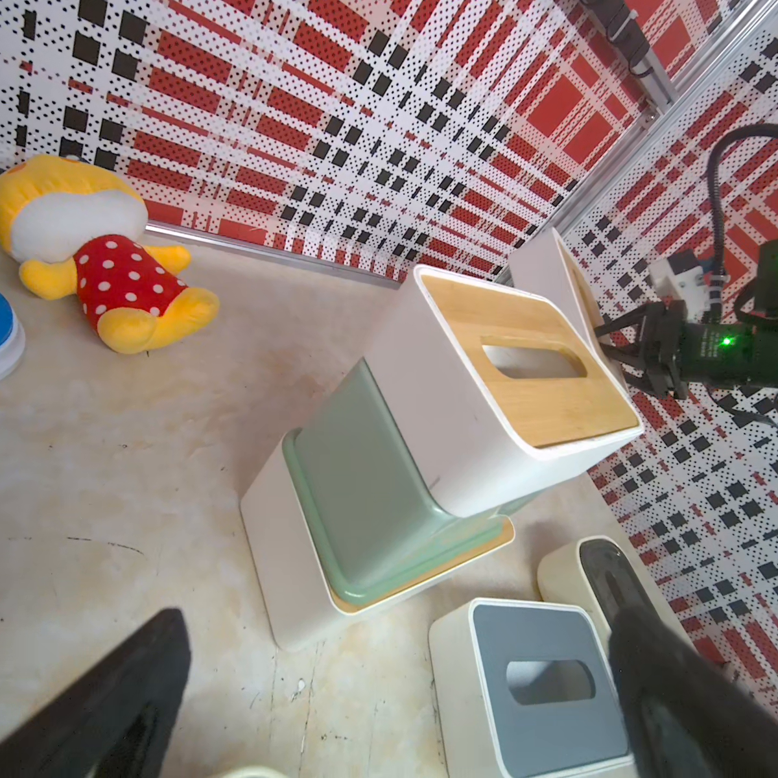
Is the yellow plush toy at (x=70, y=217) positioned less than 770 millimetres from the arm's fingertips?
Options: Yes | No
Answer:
Yes
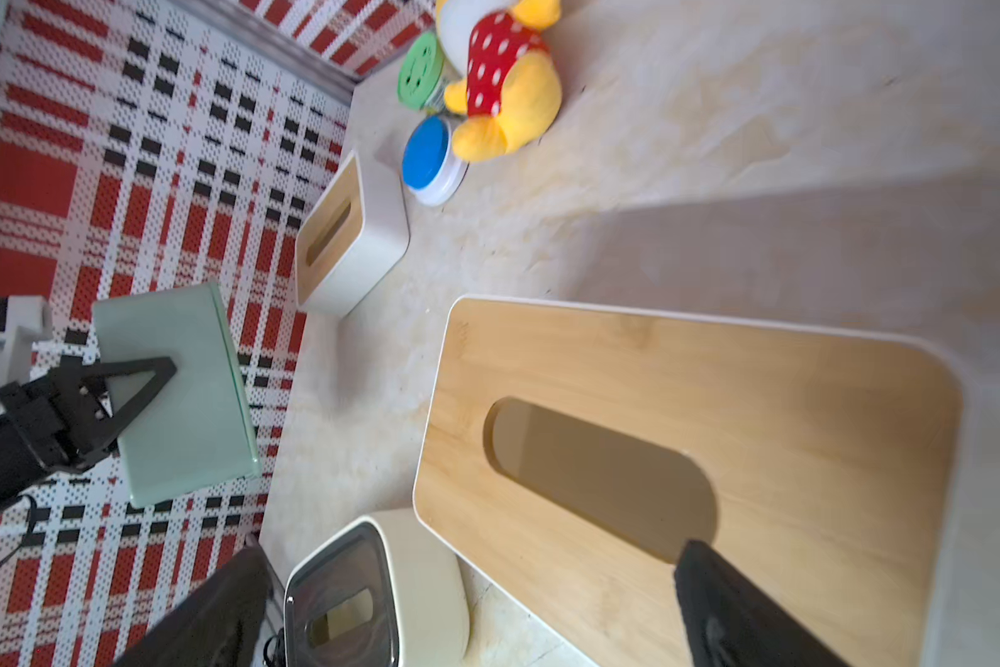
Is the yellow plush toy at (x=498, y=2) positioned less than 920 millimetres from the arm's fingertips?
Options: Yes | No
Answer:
Yes
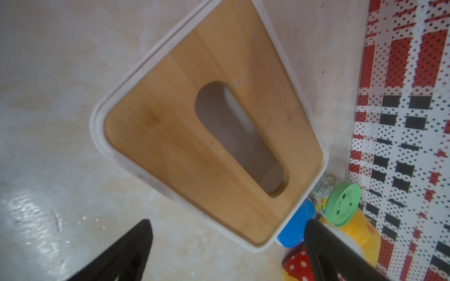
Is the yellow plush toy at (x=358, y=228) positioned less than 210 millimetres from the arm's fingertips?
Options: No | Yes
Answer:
No
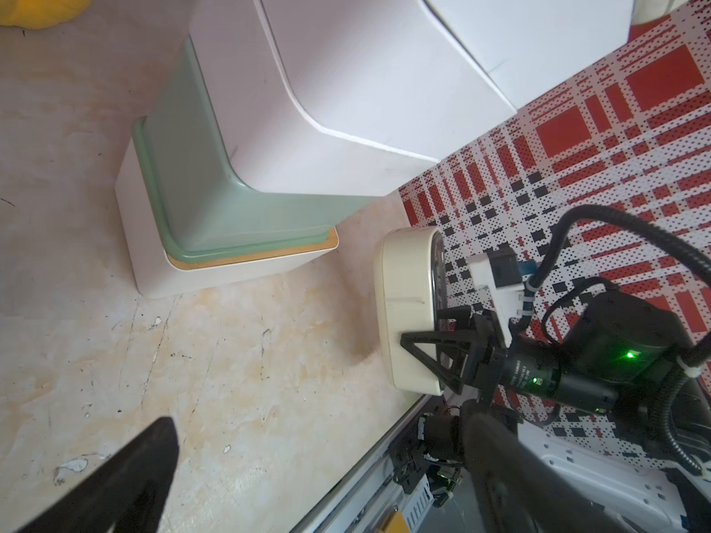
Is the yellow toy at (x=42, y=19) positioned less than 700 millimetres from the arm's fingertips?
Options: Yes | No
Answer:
Yes
